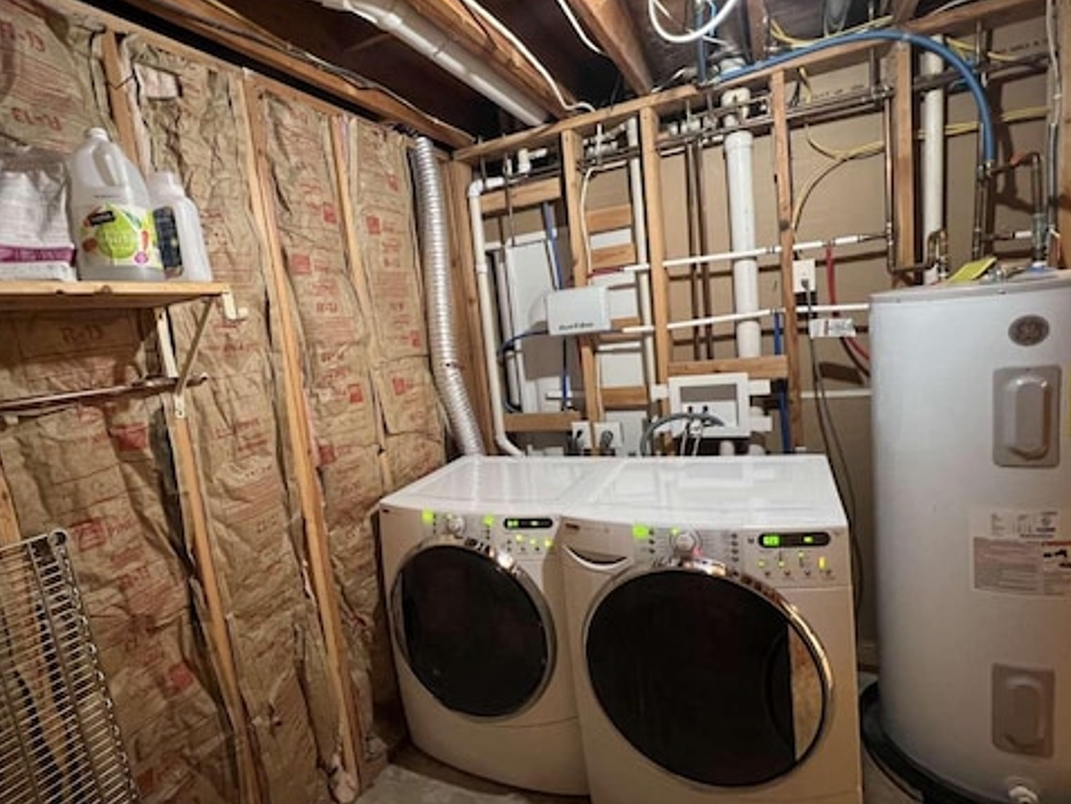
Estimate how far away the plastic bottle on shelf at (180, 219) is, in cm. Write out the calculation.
Endpoints: (166, 170), (190, 281)
Actual span ≈ 24.3 cm
Span in pixels = √((190 - 166)² + (281 - 170)²) = 114 px
Focal length ≈ 580 px
Distance from the camera = focal length × actual span / span in pixels = 580 × 24.3 / 114 = 123.6 cm
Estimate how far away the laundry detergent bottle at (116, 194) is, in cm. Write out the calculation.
Endpoints: (98, 127), (122, 280)
Actual span ≈ 28.9 cm
Span in pixels = √((122 - 98)² + (280 - 127)²) = 155 px
Distance from the camera = focal length × actual span / span in pixels = 580 × 28.9 / 155 = 108.1 cm
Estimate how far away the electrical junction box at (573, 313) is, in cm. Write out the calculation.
Endpoints: (545, 312), (610, 312)
Actual span ≈ 25.3 cm
Span in pixels = 610 - 545 = 65 px
Distance from the camera = focal length × actual span / span in pixels = 580 × 25.3 / 65 = 225.8 cm
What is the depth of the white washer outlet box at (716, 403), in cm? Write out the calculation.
Endpoints: (667, 395), (769, 392)
Actual span ≈ 37.6 cm
Span in pixels = √((769 - 667)² + (395 - 392)²) = 102 px
Distance from the camera = focal length × actual span / span in pixels = 580 × 37.6 / 102 = 213.8 cm
